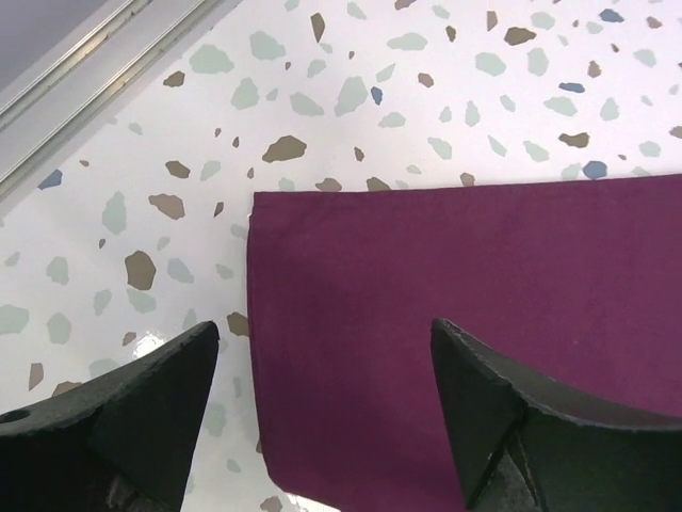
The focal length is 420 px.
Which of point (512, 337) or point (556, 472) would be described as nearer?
point (556, 472)

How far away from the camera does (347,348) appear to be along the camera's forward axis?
0.735 ft

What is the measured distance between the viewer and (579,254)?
24.2 centimetres

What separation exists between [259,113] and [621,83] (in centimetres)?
22.6

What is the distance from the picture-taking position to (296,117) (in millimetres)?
238

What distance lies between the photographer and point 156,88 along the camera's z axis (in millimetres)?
233

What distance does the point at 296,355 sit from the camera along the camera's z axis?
8.73 inches

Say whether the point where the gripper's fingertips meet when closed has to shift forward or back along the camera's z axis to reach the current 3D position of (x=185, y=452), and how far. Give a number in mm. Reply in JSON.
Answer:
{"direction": "back", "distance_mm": 32}

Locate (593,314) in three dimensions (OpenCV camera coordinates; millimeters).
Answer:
(142, 32, 238)

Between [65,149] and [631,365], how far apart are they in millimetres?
342

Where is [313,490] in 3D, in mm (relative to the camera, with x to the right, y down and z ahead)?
(-18, 120, 214)

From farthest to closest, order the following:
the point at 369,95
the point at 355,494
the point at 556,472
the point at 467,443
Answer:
1. the point at 369,95
2. the point at 355,494
3. the point at 467,443
4. the point at 556,472

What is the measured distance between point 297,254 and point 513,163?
13.8cm

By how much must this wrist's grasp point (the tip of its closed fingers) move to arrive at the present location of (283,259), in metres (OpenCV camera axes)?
(-0.027, -0.024, 0.079)

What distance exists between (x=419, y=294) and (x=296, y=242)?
0.242 ft

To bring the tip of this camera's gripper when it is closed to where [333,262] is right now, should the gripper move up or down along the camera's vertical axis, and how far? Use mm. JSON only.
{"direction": "up", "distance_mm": 22}

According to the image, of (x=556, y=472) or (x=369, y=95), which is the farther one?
(x=369, y=95)

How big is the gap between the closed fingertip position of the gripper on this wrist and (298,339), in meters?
0.079

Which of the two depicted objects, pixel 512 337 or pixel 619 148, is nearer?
pixel 512 337

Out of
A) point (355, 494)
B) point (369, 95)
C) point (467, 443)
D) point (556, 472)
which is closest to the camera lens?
point (556, 472)

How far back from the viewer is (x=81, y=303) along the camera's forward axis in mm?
216

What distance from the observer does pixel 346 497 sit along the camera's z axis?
21.4 cm

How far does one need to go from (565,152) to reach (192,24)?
0.777 feet

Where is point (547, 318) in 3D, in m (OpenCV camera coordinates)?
(0.114, 0.034, 0.236)

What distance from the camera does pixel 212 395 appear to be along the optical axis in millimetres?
217

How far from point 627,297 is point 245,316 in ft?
0.721

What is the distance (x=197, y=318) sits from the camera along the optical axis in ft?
0.724
